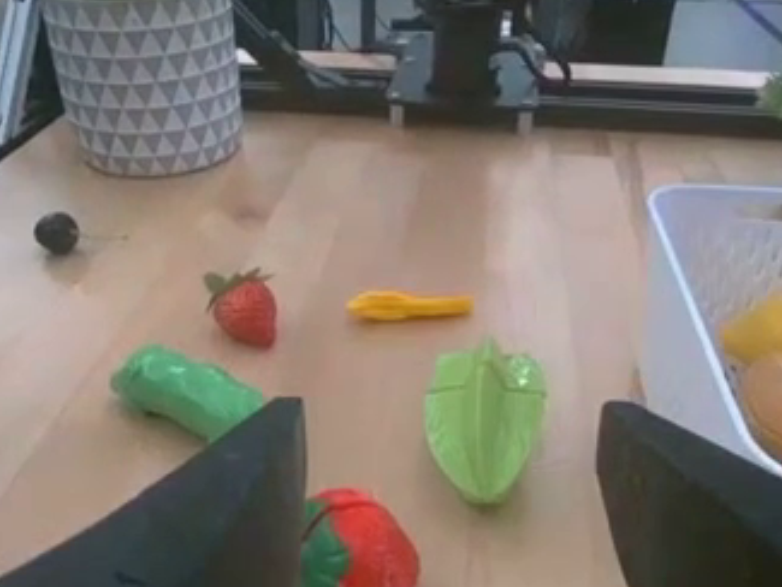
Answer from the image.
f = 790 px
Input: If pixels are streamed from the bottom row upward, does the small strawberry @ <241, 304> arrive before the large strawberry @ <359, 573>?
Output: no
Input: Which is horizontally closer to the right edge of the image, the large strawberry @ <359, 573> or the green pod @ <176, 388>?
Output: the large strawberry
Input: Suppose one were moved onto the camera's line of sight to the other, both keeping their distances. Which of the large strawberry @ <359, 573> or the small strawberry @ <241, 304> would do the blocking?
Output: the large strawberry
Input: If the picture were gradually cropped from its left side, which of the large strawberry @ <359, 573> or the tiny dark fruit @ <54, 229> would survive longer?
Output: the large strawberry
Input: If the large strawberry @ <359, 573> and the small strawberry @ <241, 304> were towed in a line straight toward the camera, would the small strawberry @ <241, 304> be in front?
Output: no
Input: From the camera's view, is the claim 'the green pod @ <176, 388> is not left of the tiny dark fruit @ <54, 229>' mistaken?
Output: no
